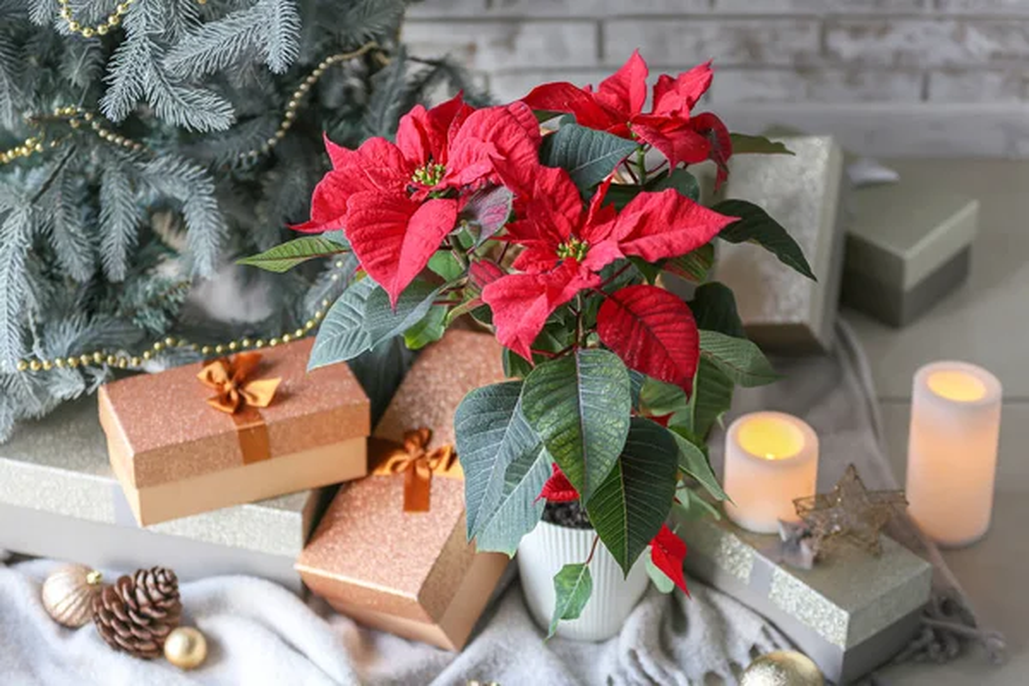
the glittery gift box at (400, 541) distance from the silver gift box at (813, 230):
0.5 metres.
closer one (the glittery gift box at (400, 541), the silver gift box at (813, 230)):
The glittery gift box.
